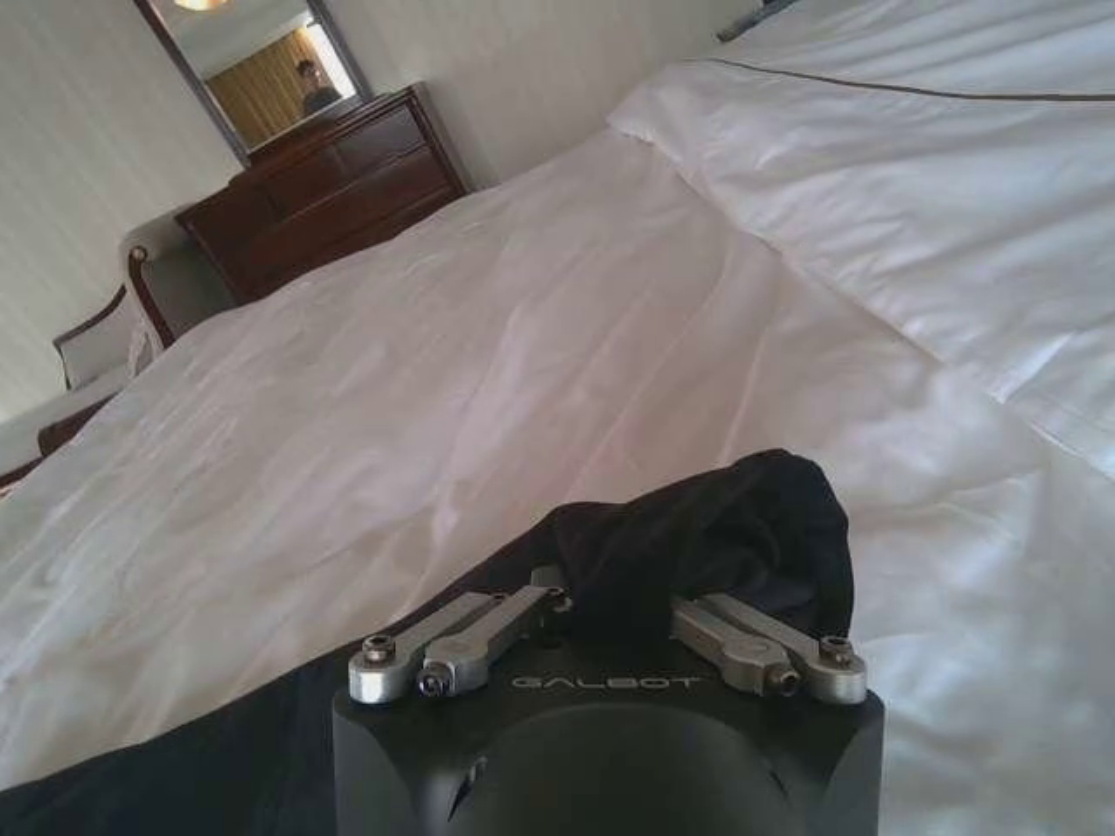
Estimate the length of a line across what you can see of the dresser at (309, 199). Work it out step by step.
Physical size ~ 114.6 cm
Endpoints: (202, 249), (438, 140)
Apparent size = sqrt((438 - 202)**2 + (249 - 140)**2) = 260 px
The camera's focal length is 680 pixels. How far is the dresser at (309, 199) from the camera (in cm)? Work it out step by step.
Depth = focal length * physical size / apparent size = 680 * 114.6 / 260 = 299.7 cm
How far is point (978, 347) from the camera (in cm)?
34.4
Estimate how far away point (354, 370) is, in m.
0.81
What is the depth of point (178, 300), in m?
2.93
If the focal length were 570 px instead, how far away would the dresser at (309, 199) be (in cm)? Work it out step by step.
Depth = focal length * physical size / apparent size = 570 * 114.6 / 260 = 251.2 cm
